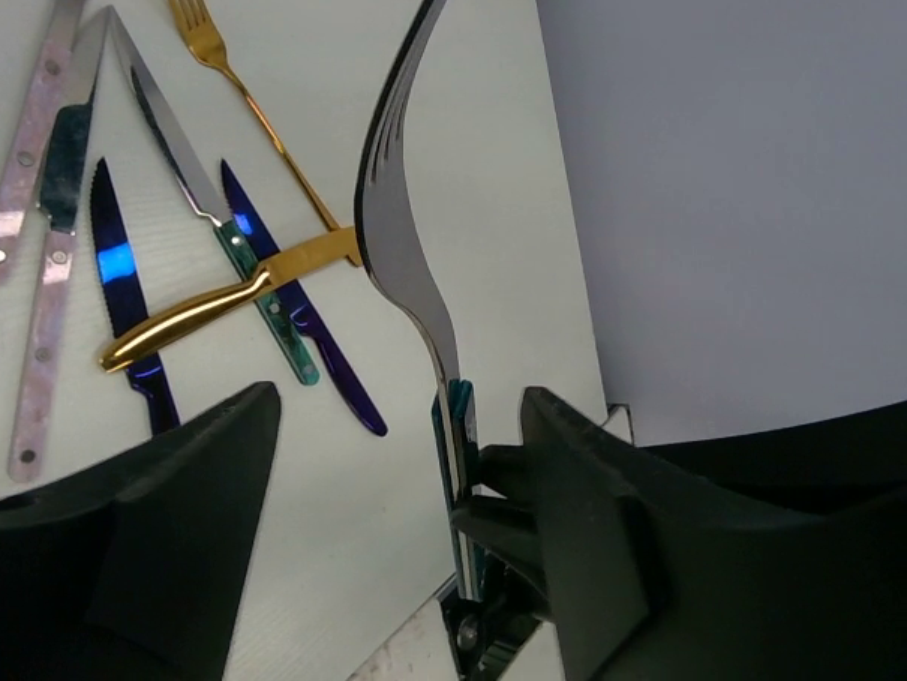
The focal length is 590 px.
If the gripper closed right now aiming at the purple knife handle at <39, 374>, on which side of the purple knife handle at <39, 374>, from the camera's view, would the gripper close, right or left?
right

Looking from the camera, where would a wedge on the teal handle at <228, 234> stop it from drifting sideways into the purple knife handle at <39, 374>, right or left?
left

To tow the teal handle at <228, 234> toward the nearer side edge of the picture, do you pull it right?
no

